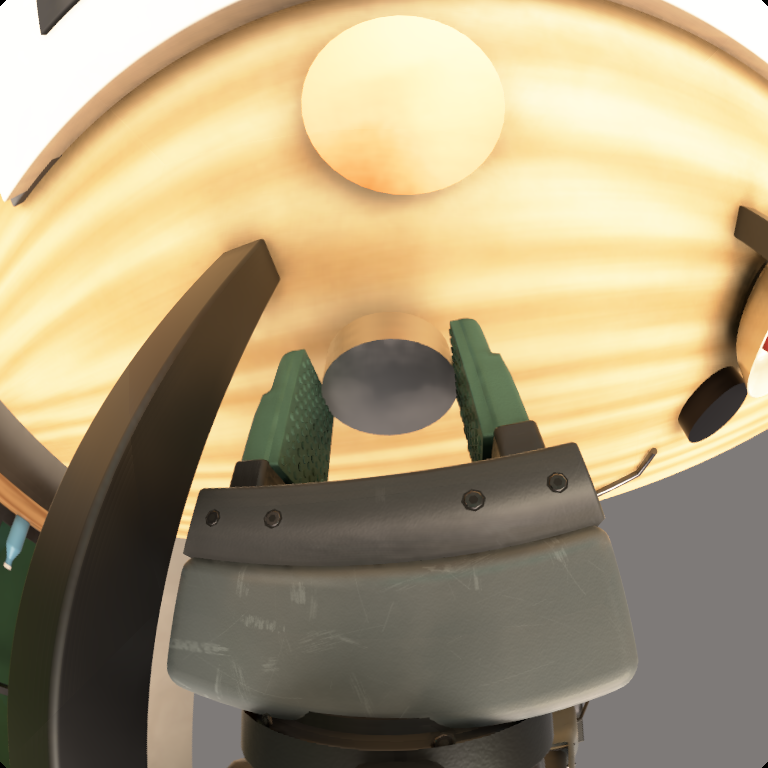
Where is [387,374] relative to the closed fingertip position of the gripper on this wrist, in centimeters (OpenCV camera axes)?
(0.1, 0.2, -0.7)

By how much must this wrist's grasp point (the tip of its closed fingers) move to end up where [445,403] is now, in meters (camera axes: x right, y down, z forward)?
(0.026, 0.014, 0.006)

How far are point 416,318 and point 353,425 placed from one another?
5.6 cm

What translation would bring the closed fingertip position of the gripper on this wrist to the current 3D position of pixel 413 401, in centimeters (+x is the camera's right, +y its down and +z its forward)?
(1.2, 1.3, 0.4)

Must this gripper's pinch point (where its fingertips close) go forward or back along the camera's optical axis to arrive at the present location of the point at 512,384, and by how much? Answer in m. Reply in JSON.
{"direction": "back", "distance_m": 0.045}

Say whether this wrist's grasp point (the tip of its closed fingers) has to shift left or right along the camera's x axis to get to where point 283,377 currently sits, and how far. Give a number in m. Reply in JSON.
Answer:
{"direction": "left", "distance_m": 0.036}

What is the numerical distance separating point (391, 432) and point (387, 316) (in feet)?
0.18

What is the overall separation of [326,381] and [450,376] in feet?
0.16

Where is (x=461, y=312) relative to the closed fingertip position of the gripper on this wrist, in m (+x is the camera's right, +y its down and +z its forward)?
(0.043, -0.035, 0.046)

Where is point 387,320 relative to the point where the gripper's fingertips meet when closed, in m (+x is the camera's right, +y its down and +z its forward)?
(0.001, -0.019, -0.010)

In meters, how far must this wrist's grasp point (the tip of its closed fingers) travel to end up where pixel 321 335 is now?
0.07

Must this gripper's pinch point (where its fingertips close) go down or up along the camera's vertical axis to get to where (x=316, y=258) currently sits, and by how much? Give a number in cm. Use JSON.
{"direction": "up", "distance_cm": 5.8}

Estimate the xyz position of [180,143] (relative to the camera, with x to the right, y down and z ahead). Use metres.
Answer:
(-0.097, -0.114, 0.102)

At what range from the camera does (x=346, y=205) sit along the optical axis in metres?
0.14

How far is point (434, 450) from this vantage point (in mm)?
272

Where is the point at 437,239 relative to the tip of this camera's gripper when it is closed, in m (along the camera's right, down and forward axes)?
(0.026, -0.066, 0.016)

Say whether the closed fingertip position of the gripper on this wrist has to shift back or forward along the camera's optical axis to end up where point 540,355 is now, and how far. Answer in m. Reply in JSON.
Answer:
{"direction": "forward", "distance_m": 0.069}

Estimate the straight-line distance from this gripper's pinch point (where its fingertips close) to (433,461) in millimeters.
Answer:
176

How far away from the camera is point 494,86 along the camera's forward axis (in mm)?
79

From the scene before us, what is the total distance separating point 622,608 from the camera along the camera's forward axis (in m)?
0.04
